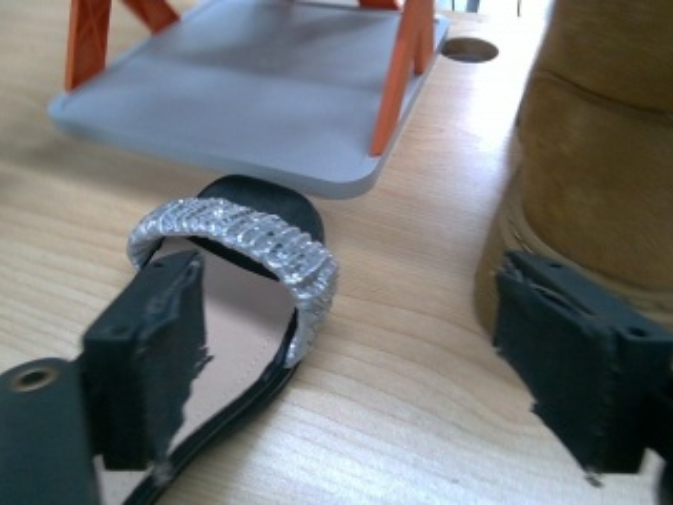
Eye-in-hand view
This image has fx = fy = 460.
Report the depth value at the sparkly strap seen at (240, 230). About 173 millimeters
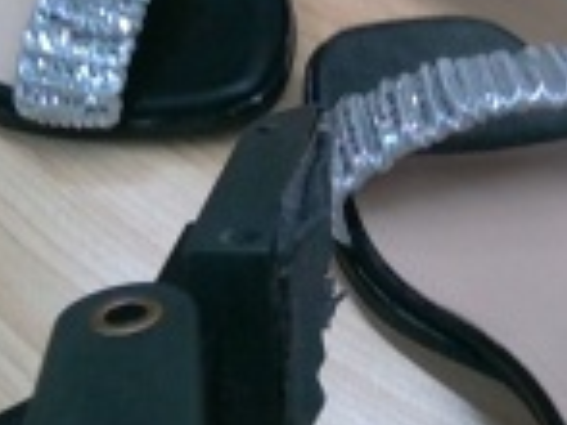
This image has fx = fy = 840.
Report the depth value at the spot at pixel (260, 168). About 90 millimeters
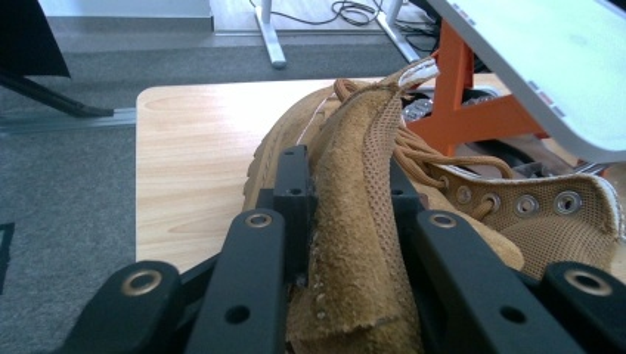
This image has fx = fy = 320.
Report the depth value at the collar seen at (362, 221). About 77 millimeters
